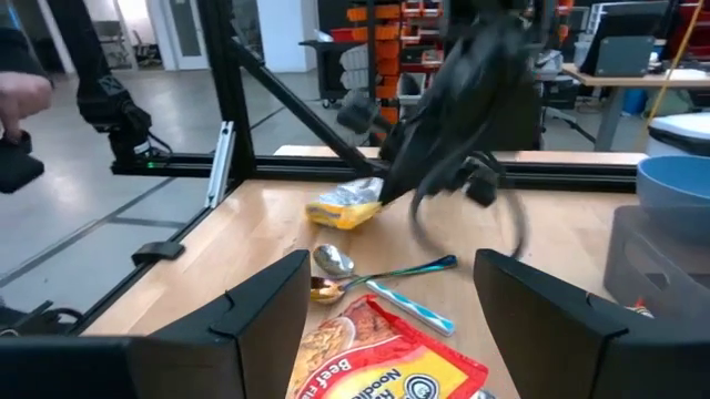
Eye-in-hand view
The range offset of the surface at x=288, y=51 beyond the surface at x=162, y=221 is 3092 millimetres.
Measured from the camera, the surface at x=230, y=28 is 534 millimetres away.
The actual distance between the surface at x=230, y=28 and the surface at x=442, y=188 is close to 426 millimetres.
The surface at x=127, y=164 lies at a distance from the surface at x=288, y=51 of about 5138 millimetres.
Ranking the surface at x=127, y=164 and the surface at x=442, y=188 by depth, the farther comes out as the surface at x=127, y=164.
